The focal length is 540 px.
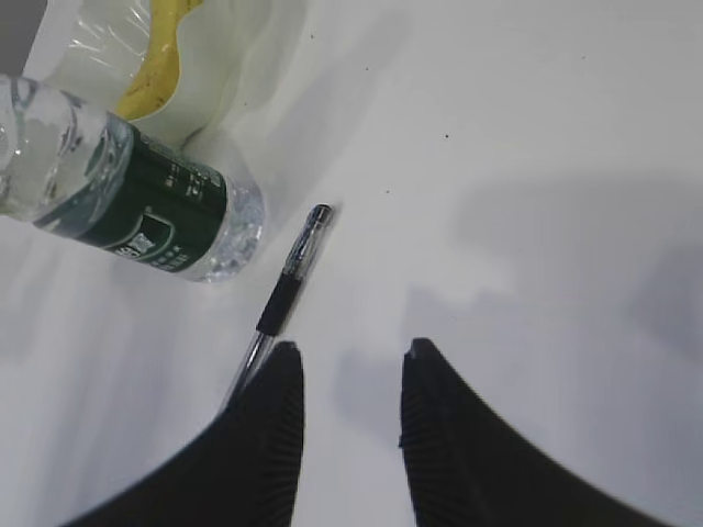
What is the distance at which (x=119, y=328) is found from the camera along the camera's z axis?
36.1cm

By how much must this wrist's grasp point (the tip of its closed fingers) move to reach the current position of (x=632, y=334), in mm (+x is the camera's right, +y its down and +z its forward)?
(87, 3, 47)

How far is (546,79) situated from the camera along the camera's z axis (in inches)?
8.58

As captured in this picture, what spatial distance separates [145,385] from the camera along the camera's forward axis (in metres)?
0.320

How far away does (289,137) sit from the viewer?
313 mm

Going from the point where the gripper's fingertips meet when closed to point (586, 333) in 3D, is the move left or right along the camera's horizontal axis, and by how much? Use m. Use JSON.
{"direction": "right", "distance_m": 0.076}

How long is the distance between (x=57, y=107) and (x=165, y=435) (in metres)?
0.176

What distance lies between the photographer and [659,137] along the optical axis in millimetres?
182

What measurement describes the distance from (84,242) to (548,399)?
20.7cm

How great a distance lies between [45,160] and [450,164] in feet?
0.541

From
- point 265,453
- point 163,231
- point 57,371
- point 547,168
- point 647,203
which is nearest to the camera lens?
point 265,453

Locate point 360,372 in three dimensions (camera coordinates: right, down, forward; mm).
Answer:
(3, 54, 226)

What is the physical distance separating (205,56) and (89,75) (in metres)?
0.181

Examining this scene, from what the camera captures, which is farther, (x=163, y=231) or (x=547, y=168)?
(x=163, y=231)

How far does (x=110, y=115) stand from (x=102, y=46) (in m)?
0.267

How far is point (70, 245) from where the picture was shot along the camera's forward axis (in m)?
0.456

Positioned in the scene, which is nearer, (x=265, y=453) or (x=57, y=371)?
(x=265, y=453)

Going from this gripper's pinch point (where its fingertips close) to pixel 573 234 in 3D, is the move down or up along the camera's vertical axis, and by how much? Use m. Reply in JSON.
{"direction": "up", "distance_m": 0.028}

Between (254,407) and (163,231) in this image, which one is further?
(163,231)

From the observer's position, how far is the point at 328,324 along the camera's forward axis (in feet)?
0.805

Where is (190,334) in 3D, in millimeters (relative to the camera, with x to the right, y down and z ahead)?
(-93, 52, 308)

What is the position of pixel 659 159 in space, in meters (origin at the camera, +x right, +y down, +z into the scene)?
(0.101, -0.027, 0.180)

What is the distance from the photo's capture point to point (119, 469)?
30.9 cm

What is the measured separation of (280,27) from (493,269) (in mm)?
241

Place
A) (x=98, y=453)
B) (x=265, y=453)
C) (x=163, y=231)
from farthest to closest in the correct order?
1. (x=98, y=453)
2. (x=163, y=231)
3. (x=265, y=453)

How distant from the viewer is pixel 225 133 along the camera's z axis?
1.177ft

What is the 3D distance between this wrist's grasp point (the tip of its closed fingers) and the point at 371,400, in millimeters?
104
